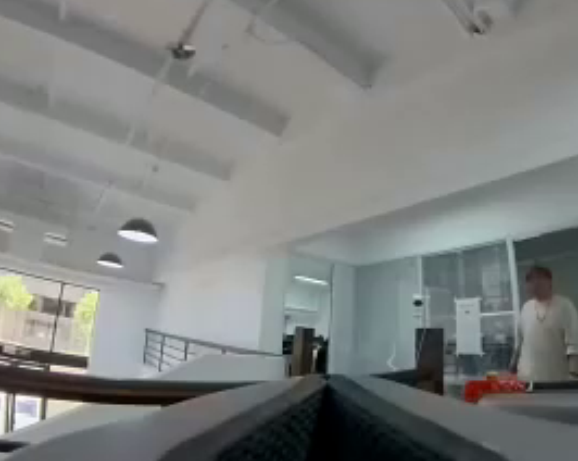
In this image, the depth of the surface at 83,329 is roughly 5.68 m.
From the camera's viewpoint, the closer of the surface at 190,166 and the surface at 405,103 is the surface at 405,103.
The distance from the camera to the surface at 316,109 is 3.68 m.
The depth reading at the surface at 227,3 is 2.24 m.
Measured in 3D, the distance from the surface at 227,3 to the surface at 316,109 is 1.69 m.
